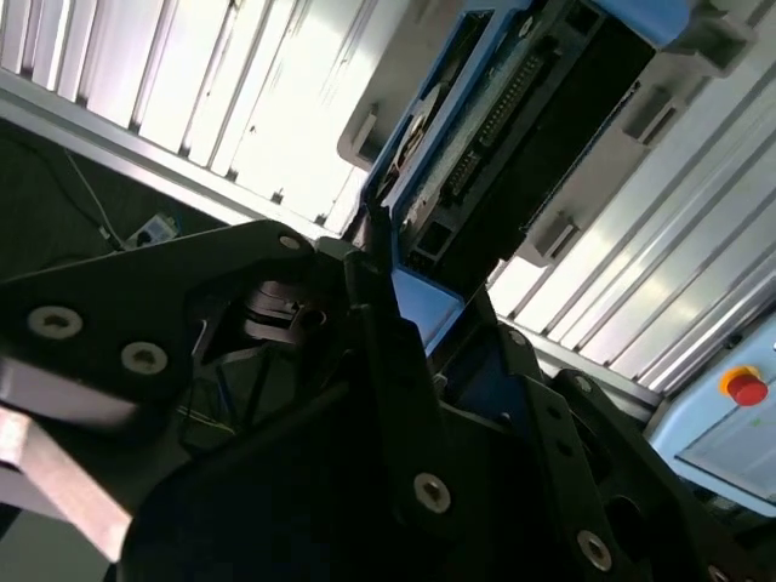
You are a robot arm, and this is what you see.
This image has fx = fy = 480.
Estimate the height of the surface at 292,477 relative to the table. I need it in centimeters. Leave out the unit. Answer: 33.9
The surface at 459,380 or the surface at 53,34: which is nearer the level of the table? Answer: surface at 53,34
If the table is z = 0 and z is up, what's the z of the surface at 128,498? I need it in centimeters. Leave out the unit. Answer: 34.5
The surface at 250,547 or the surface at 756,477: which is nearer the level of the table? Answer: surface at 756,477
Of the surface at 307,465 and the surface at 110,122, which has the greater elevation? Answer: surface at 307,465
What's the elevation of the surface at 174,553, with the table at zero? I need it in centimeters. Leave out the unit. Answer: 35.2
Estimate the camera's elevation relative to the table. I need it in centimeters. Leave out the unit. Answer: 38.3
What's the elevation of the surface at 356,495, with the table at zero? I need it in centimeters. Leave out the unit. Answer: 33.9
